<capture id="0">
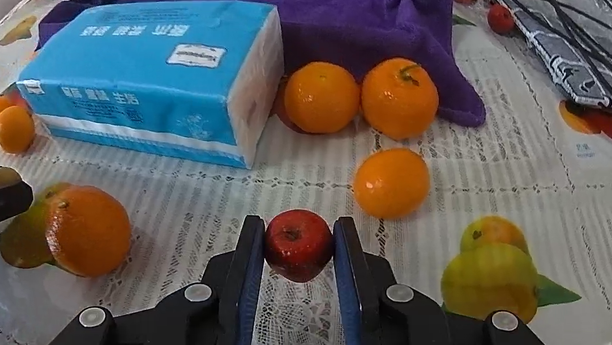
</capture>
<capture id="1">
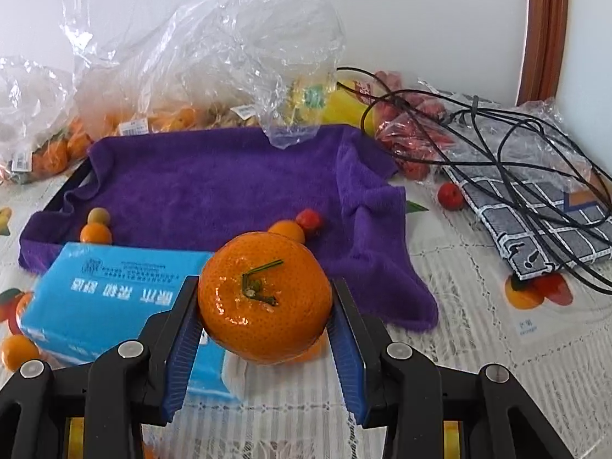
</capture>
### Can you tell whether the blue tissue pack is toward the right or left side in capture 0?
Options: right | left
left

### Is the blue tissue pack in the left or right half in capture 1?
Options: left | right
left

